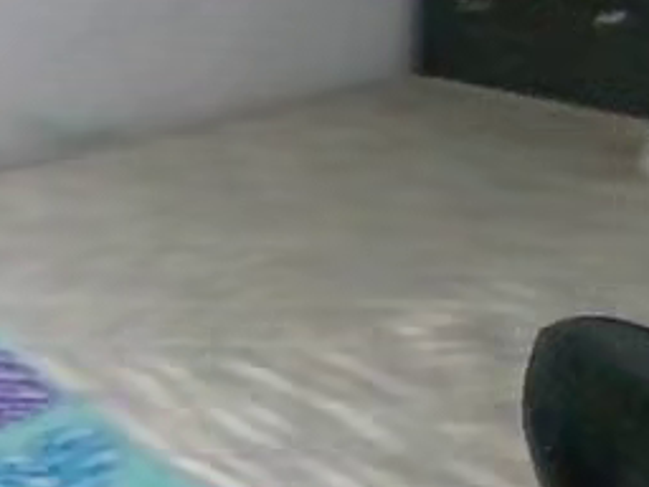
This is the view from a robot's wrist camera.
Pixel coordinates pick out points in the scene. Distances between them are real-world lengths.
Query: What's the length of the vector from the spot at pixel [239, 452] to the spot at pixel [559, 379]?
Result: 29.7 in.
Query: Can you tell me which is farther away, the spot at pixel [617, 346] or the spot at pixel [13, 386]?
Result: The spot at pixel [13, 386].
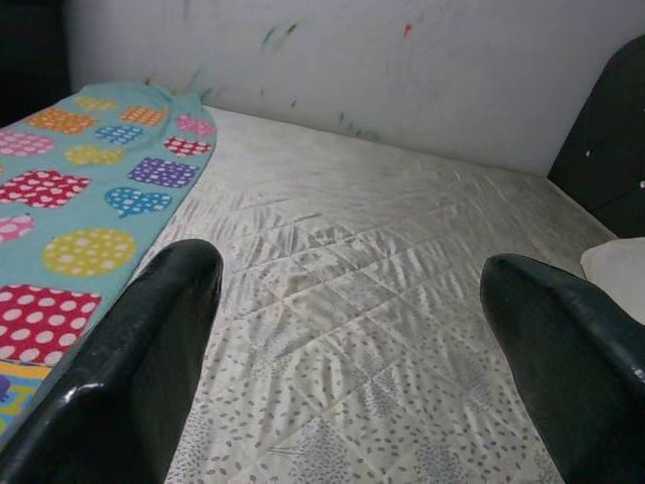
Query: What's the length of the vector from the spot at pixel [422, 340] to the spot at pixel [299, 446]?
Result: 10.9 in.
Query: Can you tell me which is farther away, the spot at pixel [151, 107] or the spot at pixel [422, 340]?
Result: The spot at pixel [151, 107].
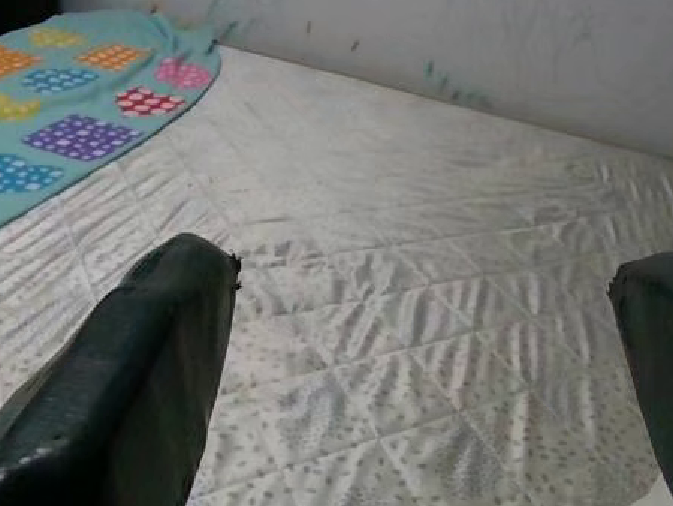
Query: What's the length of the vector from the spot at pixel [106, 234] to the spot at pixel [216, 319]?
Result: 29.3 in.
Query: Can you tell me which is farther away, the spot at pixel [216, 319] or the spot at pixel [287, 223]?
Result: The spot at pixel [287, 223].
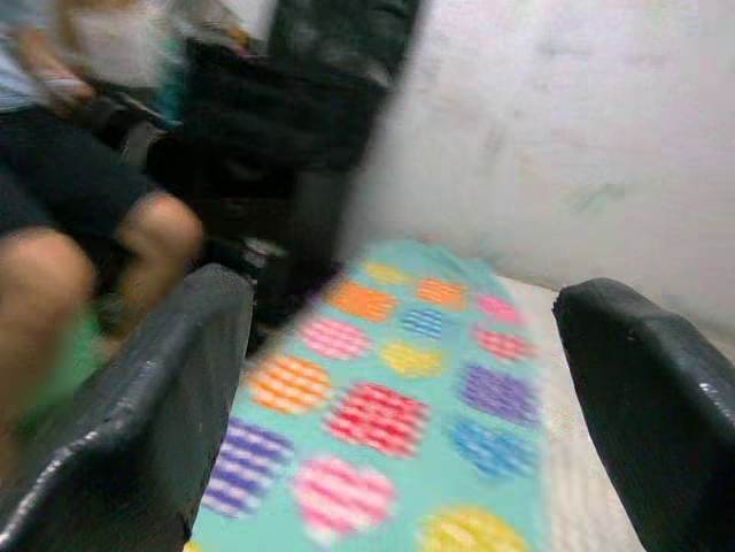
Query: What's the length of the vector from the spot at pixel [79, 316] to the spot at pixel [635, 406]?
Result: 34.7 in.
Query: Can you tell me which is farther away, the spot at pixel [635, 406] or the spot at pixel [492, 413]?
Result: The spot at pixel [492, 413].
